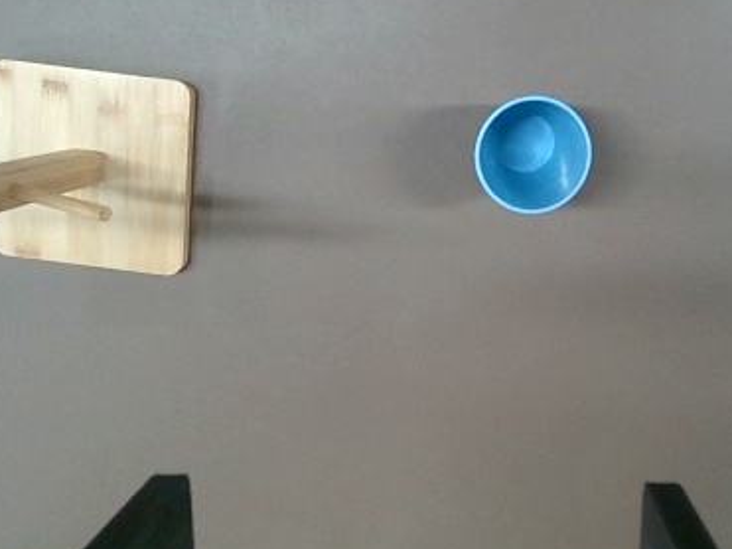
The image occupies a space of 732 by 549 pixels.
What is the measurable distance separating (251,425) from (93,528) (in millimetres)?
183

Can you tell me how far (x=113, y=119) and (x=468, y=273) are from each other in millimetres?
311

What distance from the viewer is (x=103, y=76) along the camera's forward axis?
0.626 metres

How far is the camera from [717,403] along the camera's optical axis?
2.085 feet

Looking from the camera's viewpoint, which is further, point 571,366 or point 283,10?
point 571,366

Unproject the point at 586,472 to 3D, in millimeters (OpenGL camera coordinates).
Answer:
(196, -176, -667)

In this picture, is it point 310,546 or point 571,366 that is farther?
point 310,546

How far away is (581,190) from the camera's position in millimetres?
607

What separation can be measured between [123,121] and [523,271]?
0.346 meters

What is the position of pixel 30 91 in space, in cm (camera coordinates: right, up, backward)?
(-26.4, 14.6, -63.7)

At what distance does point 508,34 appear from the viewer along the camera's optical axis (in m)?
0.584

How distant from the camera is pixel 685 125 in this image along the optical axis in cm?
58.2

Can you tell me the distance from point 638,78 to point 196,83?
354 mm

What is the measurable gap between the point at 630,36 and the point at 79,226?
18.57 inches

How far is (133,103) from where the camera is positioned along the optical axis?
0.628m

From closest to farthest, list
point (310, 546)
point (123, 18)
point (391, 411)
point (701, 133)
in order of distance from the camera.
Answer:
point (701, 133)
point (123, 18)
point (391, 411)
point (310, 546)

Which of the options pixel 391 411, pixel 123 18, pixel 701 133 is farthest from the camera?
pixel 391 411

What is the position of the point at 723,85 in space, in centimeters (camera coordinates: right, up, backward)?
(28.3, 15.0, -57.0)

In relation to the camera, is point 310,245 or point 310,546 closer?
point 310,245

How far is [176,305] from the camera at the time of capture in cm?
67.9

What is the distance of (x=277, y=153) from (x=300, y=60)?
0.077 metres

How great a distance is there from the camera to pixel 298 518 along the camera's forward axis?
715 mm

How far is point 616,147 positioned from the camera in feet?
1.950
